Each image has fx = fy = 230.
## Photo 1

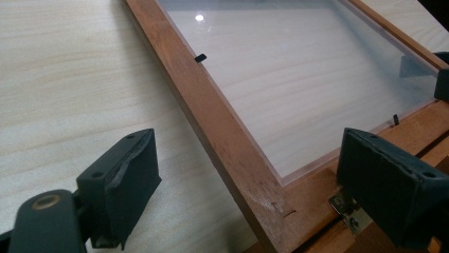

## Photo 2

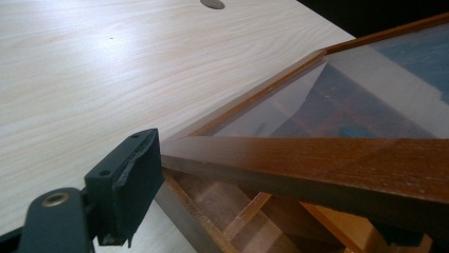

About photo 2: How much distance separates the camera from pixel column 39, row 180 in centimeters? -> Close to 17.6 cm.
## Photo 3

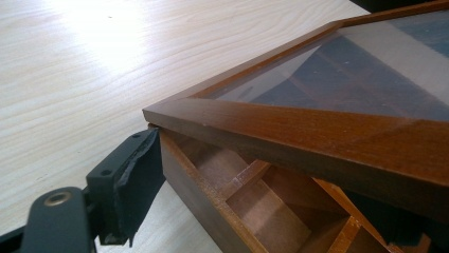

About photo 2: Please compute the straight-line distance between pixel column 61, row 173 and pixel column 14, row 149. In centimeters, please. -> Around 4.5 cm.
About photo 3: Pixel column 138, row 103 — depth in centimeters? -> Its depth is about 21.9 cm.
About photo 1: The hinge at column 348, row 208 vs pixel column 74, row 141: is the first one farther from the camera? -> No.
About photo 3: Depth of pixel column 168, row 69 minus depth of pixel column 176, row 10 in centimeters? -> Something like -7.3 cm.
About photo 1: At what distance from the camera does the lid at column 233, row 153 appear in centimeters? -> I'd estimate 8.6 cm.
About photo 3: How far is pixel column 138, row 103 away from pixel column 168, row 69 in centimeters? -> About 5.9 cm, straight-line.
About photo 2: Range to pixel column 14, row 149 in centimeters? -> It's roughly 18.7 cm from the lens.
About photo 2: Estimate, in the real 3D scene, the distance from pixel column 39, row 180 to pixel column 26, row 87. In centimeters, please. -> approx 10.8 cm
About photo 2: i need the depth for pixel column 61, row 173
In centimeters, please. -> Pixel column 61, row 173 sits about 18.3 cm away.
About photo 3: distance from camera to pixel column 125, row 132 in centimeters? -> I'd estimate 19.9 cm.
